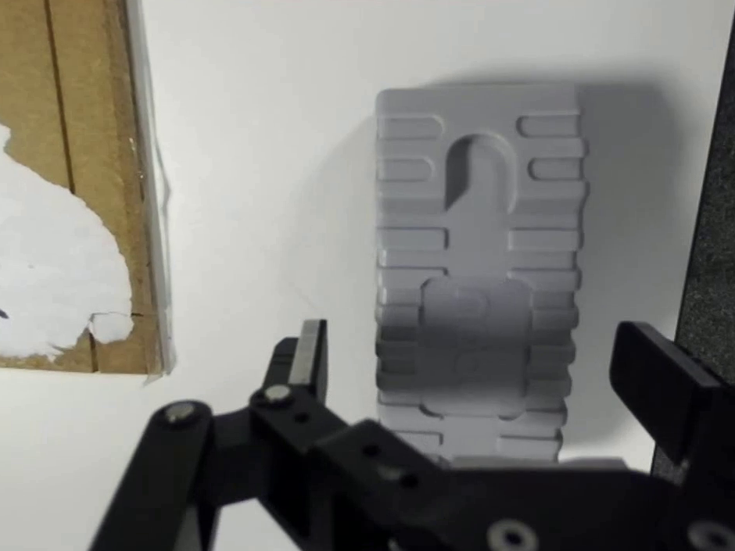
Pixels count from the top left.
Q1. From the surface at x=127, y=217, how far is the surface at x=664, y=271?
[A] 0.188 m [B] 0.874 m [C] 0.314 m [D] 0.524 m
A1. A

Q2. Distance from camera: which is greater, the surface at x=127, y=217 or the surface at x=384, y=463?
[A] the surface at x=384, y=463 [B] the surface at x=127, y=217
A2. B

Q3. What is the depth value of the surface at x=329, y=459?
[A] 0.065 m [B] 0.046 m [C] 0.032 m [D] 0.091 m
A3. D

